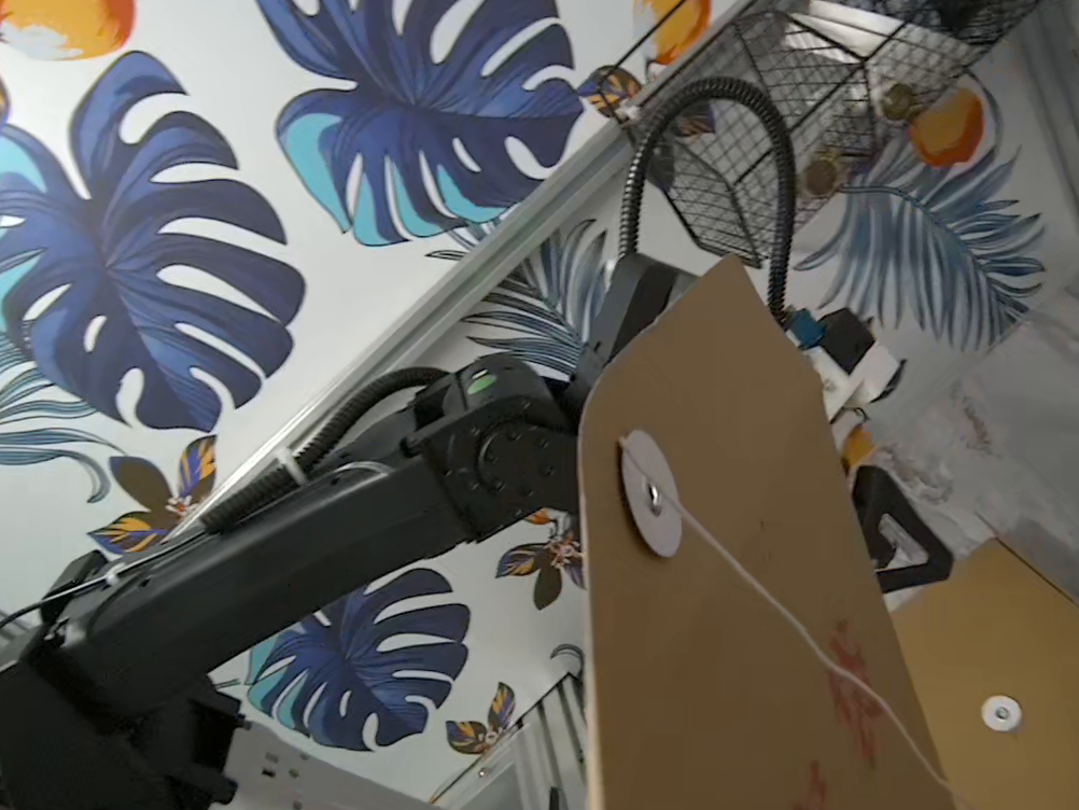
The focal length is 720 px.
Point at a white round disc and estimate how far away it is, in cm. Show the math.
Pixel: (643, 468)
Edge pixels: (637, 429), (665, 557)
Apparent span = sqrt((665 - 637)^2 + (557 - 429)^2) = 131 px
Physical span: about 2.4 cm
Depth = focal length * physical span / apparent span = 720 * 2.4 / 131 = 13.2 cm
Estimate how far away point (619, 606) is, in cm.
11.0
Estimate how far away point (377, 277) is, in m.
0.603
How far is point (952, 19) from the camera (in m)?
0.575
